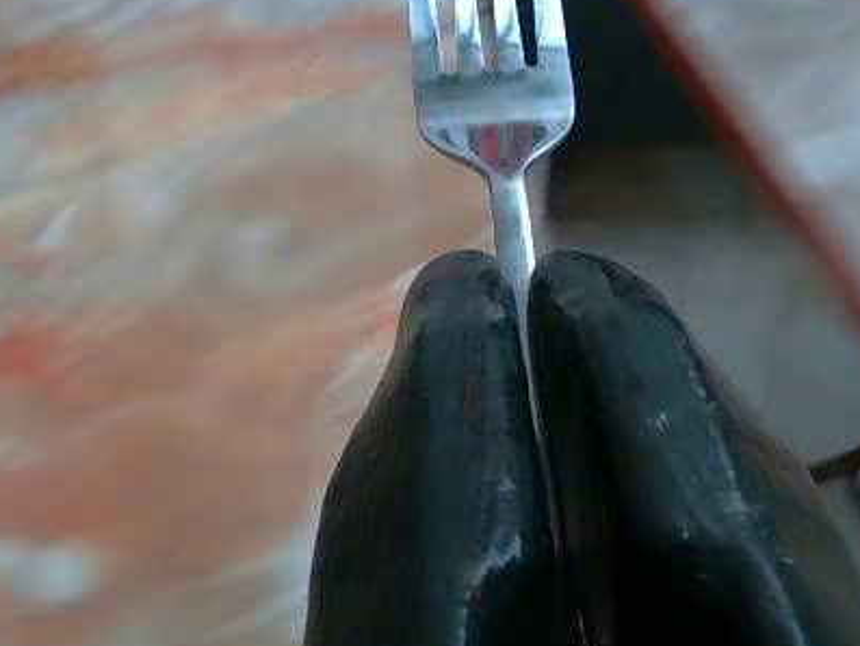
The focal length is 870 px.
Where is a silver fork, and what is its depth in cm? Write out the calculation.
Pixel: (494, 113)
Endpoints: (414, 99), (571, 78)
Size in the image = sqrt((571 - 414)^2 + (99 - 78)^2) = 158 px
True size ≈ 2.3 cm
Depth = focal length * true size / size in the image = 870 * 2.3 / 158 = 12.7 cm
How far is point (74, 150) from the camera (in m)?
0.354
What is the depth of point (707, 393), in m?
0.066
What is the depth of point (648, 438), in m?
0.063
